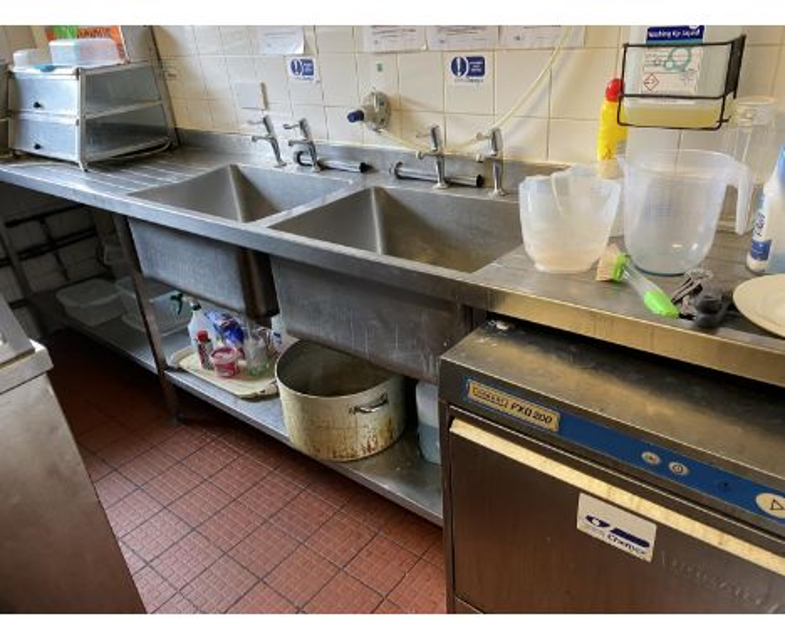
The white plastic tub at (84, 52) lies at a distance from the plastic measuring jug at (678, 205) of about 1.9m.
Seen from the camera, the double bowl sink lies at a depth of 2.2m.
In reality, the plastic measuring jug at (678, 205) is 0.2m wide.
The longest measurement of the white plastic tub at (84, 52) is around 0.2m.
